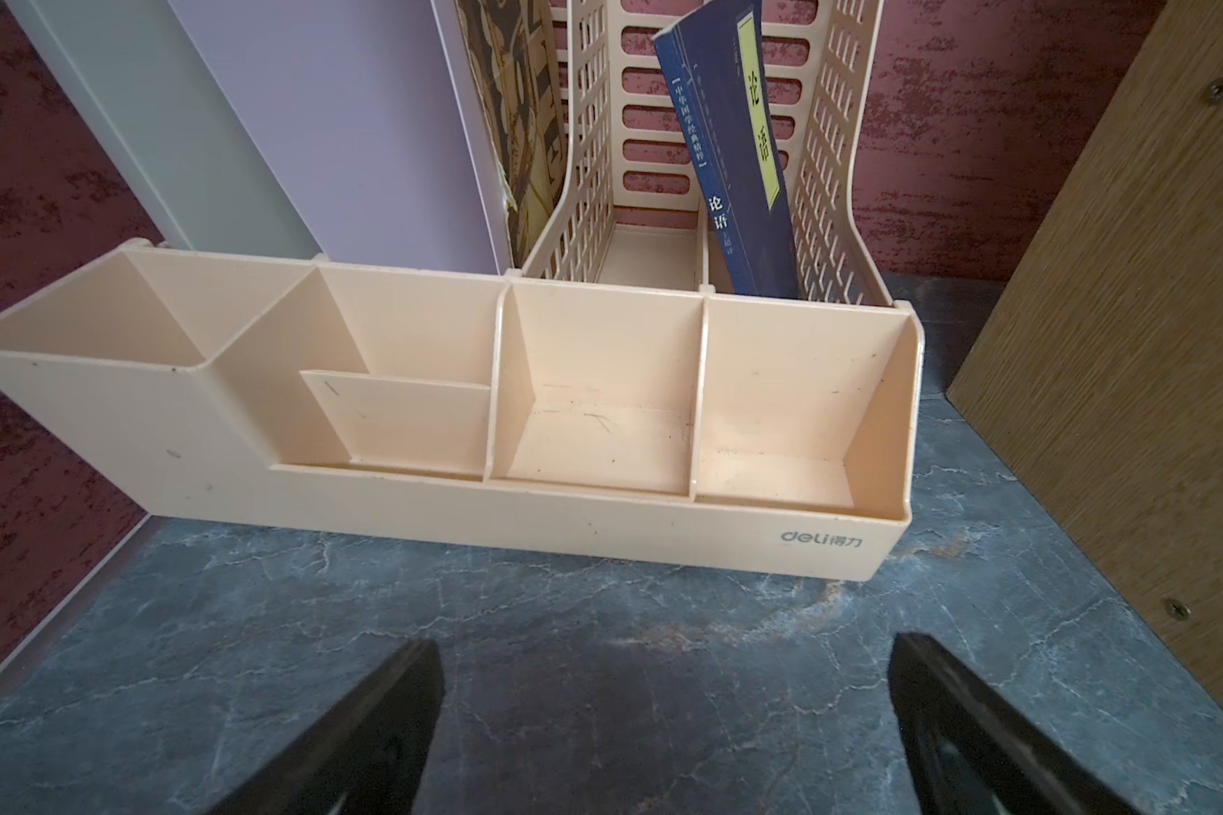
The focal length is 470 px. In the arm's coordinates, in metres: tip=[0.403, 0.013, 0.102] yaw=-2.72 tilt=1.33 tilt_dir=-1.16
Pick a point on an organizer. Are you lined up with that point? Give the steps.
Organizer: pixel (583, 514)
Where the gripper would land if it went straight down: (652, 781)
Error right in the image ≈ -0.029 m
Error up in the image ≈ 0.071 m
Image right, in the arm's axes = (cos(yaw), sin(yaw)) = (cos(-2.72), sin(-2.72)) = (-0.912, -0.409)
Image up, in the arm's axes = (-sin(yaw), cos(yaw)) = (0.409, -0.912)
Move = error right · image right + error up · image up = -0.029 · (-0.912, -0.409) + 0.071 · (0.409, -0.912) = (0.055, -0.053) m
New position = tip + move = (0.403, 0.013) + (0.055, -0.053) = (0.458, -0.040) m
Distance to move = √(0.055² + (-0.053)²) = 0.076 m
Lined up (within 0.02 m)? 0.076 ≥ 0.02, so no
